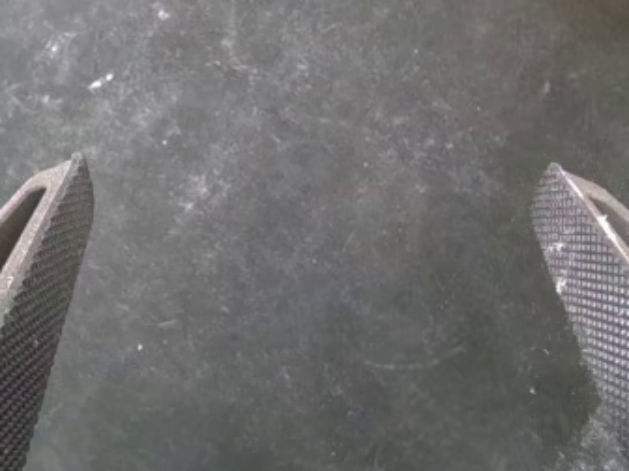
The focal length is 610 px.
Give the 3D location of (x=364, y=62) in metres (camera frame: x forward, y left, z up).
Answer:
(0.216, -0.017, 0.061)

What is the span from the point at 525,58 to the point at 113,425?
0.608 ft

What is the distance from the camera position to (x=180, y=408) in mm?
201

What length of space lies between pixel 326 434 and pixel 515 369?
0.197 feet

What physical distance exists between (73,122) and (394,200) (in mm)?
129

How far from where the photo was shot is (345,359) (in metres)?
0.195

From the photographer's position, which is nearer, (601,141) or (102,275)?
(601,141)

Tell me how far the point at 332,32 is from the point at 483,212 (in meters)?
0.085

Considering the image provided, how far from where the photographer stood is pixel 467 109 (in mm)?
206

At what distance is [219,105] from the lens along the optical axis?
8.75 inches

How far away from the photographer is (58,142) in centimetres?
23.2

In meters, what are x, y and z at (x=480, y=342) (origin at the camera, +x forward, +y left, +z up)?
(0.189, -0.050, -0.032)

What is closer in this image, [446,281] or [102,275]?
[446,281]

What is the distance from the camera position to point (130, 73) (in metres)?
0.233

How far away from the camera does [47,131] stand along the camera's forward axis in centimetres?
23.4

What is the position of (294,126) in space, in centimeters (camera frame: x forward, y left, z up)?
(21.5, 0.7, 3.9)

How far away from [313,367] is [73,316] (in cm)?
8.9

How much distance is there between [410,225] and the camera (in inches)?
7.89

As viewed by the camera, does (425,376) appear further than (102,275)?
No

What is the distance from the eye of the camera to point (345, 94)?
214 millimetres

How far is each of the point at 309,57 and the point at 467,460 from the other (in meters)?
0.143
